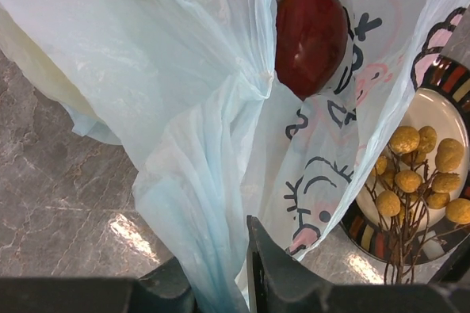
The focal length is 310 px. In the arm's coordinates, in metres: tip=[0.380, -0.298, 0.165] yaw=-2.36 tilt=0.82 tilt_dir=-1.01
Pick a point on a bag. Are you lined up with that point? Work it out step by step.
Bag: at (171, 69)
Where the gripper would land, going straight down: (200, 192)
Error right in the image ≈ -0.026 m
Error up in the image ≈ 0.083 m
Image right, in the arm's axes = (cos(yaw), sin(yaw)) = (cos(-2.36), sin(-2.36)) = (-0.710, -0.704)
Image up, in the arm's axes = (-sin(yaw), cos(yaw)) = (0.704, -0.710)
Move = error right * image right + error up * image up = -0.026 * (-0.710, -0.704) + 0.083 * (0.704, -0.710) = (0.077, -0.041) m
New position = tip + move = (0.380, -0.298) + (0.077, -0.041) = (0.457, -0.339) m
Length of the move = sqrt(0.077^2 + (-0.041)^2) = 0.087 m
Lined up (within 0.02 m)? 0.087 >= 0.02, so no
